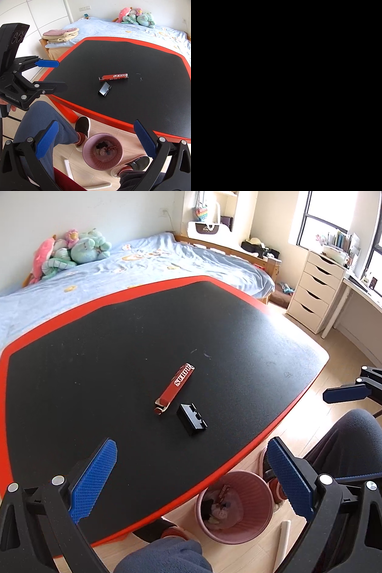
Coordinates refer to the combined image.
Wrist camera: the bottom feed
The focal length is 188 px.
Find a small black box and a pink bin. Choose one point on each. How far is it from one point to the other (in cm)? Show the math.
Small black box: at (191, 420), depth ≈ 23.0 cm
Pink bin: at (235, 536), depth ≈ 39.1 cm
Offset across the image ≈ 38.8 cm
Depth offset = 39.1 - 23.0 = 16.1 cm
Distance = √(offset across the image² + depth offset²) = √(38.8² + 16.1²) = 42.0 cm
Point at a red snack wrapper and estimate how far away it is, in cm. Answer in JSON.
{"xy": [174, 387], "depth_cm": 26.1}
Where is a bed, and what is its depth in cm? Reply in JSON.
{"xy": [98, 283], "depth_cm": 65.9}
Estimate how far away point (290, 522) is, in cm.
49.3
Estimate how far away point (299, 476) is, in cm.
6.8
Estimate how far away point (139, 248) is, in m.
1.114
